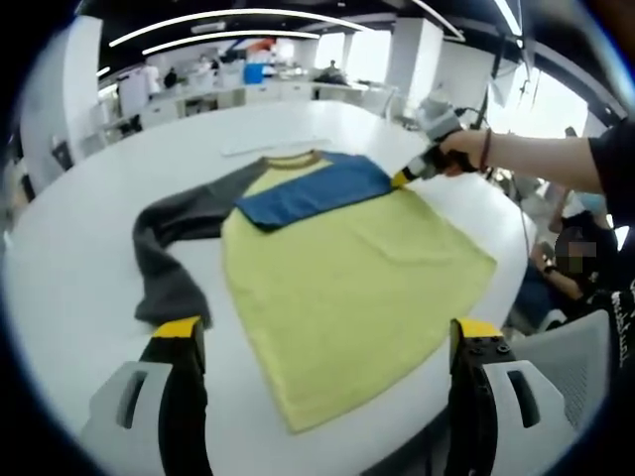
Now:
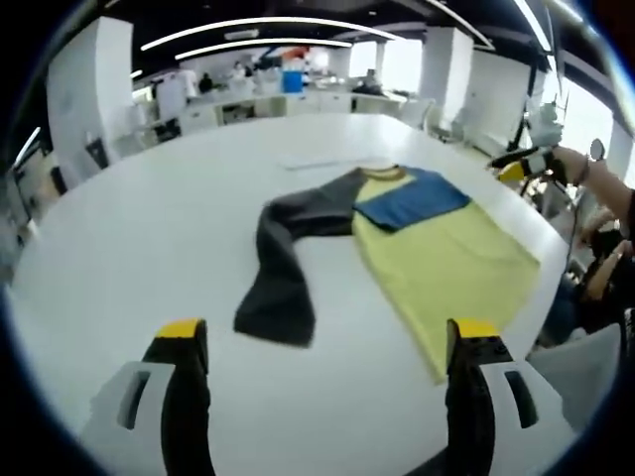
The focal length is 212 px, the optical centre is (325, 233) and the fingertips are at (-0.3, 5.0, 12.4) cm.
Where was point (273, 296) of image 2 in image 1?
[165, 300]
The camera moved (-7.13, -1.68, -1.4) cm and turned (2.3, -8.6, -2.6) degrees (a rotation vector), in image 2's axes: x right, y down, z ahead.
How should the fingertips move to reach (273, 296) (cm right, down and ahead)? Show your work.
Match in image 1: (165, 300)
Lens distortion: too large to triangulate
Estimated depth: about 22.8 cm
Right of the camera: about -5.9 cm
Down from the camera: about 7.1 cm
From the fingertips = (right, down, depth) - fingertips = (-5.9, 7.1, 22.8) - (-0.3, 5.0, 12.4) = (-5.6, 2.1, 10.4) cm
Would closing now pinch that exact spot? no
